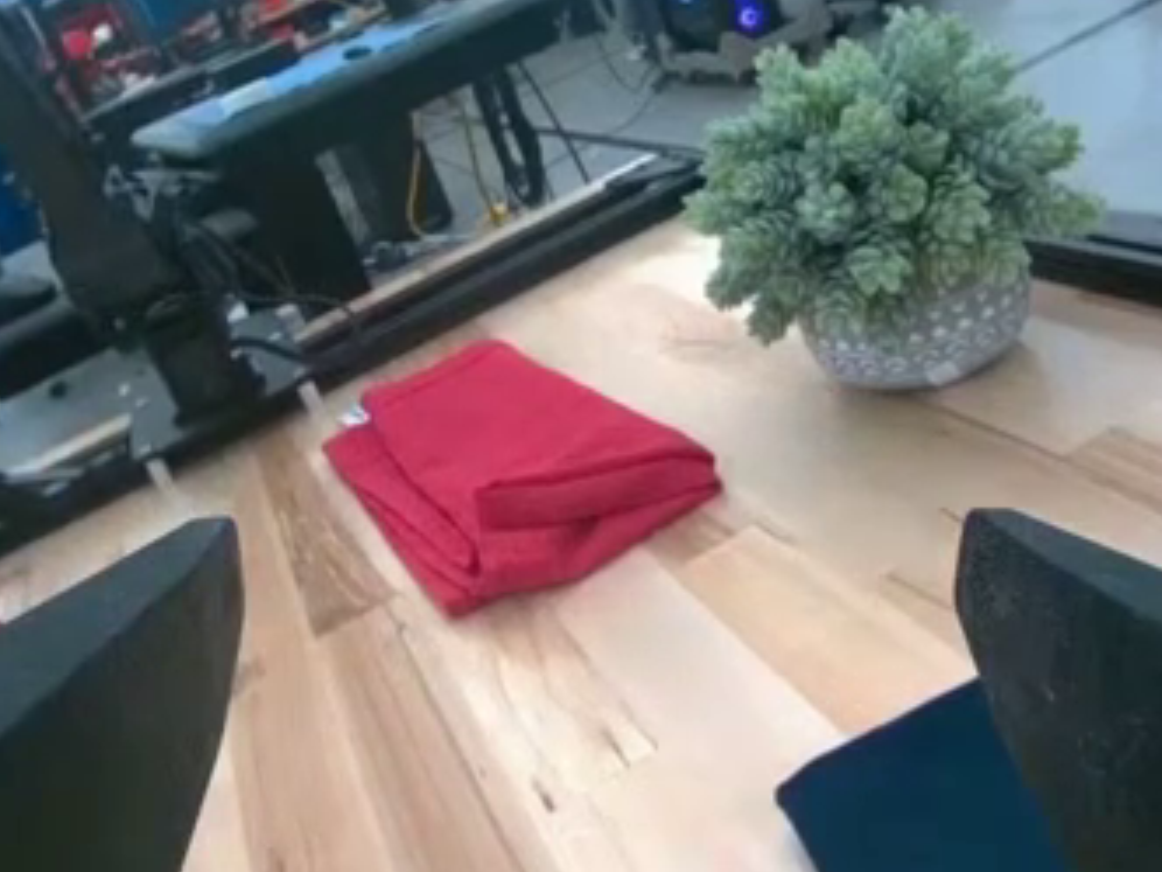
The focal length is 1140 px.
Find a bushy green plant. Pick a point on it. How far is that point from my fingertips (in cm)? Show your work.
Where the fingertips would meet: at (603, 552), depth ≈ 10.9 cm
Bushy green plant: at (876, 201), depth ≈ 40.1 cm
Forward = object depth - fingertip depth = 40.1 - 10.9 = 29.2 cm
Right of the fingertips ≈ 12.5 cm
Down from the fingertips ≈ -7.4 cm
Distance = √(forward² + right² + down²) = √(29.2² + 12.5² + (-7.4)²) = 32.6 cm
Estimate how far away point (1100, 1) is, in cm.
365.0
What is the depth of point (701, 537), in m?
0.441
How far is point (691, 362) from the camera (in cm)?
58.6
